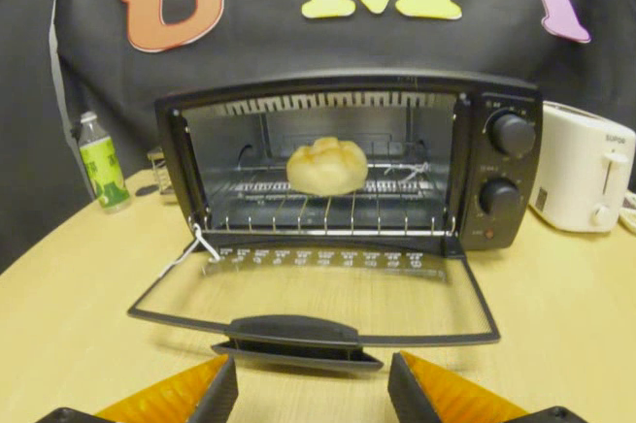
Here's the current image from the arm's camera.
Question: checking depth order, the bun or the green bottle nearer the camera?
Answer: The bun.

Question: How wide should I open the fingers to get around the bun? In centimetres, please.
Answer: Approximately 7.4 centimeters.

